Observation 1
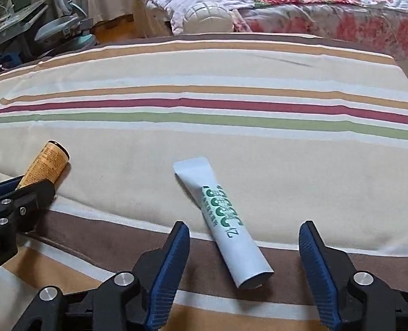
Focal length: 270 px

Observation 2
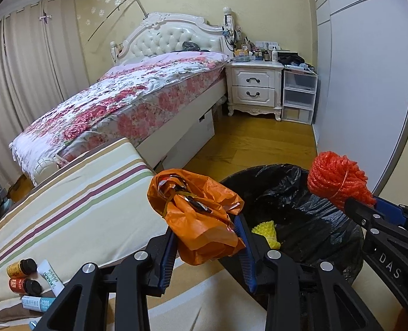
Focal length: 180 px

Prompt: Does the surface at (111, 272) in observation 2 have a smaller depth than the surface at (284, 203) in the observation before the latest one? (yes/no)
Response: Yes

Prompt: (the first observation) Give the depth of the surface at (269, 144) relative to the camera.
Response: 179 mm

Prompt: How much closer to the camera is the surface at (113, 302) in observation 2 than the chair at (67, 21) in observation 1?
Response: 1570 mm

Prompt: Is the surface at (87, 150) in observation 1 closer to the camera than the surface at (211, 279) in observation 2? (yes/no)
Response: No

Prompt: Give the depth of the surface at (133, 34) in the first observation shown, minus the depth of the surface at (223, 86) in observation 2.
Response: 557 mm

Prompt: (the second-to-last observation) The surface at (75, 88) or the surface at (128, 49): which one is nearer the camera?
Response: The surface at (75, 88)

